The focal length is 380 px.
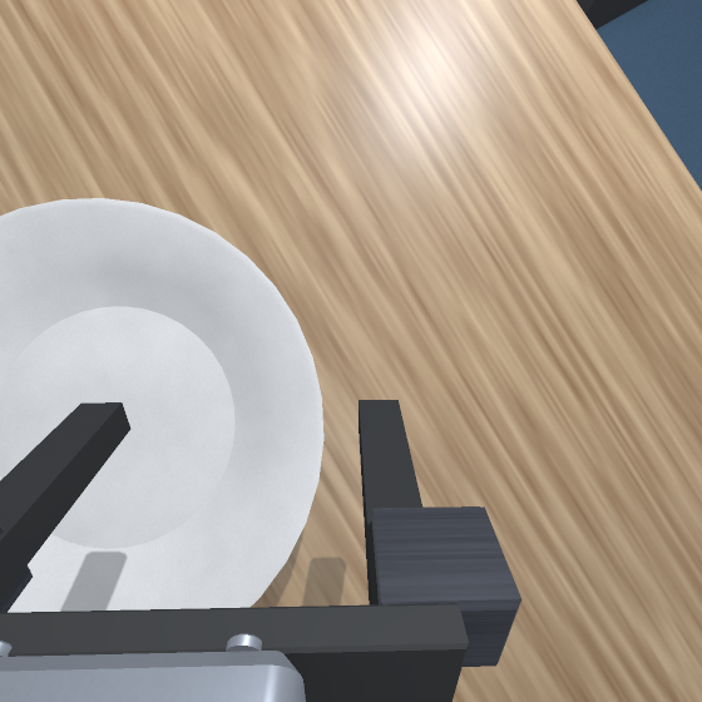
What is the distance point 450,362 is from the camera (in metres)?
0.17

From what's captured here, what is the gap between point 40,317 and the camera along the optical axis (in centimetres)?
16.2

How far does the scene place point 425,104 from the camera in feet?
0.58

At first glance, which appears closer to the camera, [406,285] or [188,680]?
[188,680]

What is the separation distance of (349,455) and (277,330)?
0.209 feet

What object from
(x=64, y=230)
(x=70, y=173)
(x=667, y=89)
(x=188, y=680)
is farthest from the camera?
(x=667, y=89)

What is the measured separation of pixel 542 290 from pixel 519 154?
0.213ft

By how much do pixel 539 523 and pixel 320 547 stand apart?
97 millimetres

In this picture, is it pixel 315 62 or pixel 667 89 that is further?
pixel 667 89

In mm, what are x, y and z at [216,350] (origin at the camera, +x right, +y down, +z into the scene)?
(-58, 0, 163)

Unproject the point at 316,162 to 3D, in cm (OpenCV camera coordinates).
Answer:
(-1.6, -8.8, 17.5)

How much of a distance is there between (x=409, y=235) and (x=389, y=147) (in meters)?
0.04

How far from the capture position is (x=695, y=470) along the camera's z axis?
0.17m

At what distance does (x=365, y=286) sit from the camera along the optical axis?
0.563 ft

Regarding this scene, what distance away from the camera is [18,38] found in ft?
0.58

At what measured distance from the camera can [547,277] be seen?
0.569ft

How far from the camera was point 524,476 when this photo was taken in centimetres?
16.7
